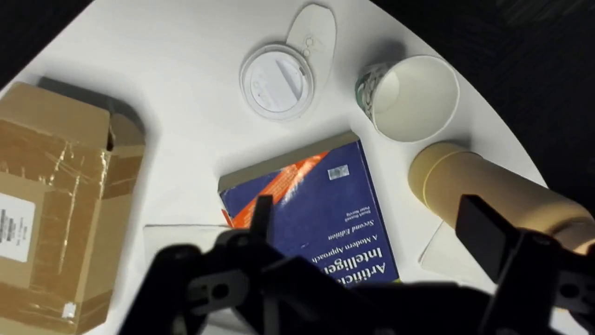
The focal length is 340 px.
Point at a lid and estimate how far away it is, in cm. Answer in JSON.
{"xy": [277, 79], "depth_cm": 41.4}
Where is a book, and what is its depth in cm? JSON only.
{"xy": [327, 229], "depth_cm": 44.8}
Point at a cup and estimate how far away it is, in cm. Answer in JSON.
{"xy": [407, 92], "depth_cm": 41.2}
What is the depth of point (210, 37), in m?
0.391
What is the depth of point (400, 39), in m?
0.427
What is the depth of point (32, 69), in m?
0.377
